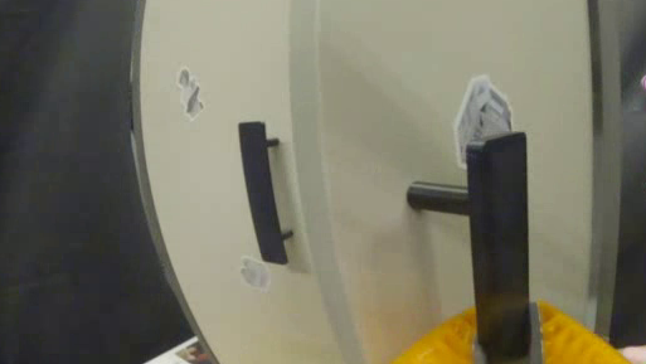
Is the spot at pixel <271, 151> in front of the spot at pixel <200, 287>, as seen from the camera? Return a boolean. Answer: true
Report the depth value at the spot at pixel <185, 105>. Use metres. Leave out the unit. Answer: 0.433
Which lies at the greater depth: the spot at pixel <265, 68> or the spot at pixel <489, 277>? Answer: spot at pixel <265, 68>
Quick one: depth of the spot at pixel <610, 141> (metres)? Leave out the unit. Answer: 0.243
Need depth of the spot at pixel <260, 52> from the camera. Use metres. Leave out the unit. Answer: 0.376
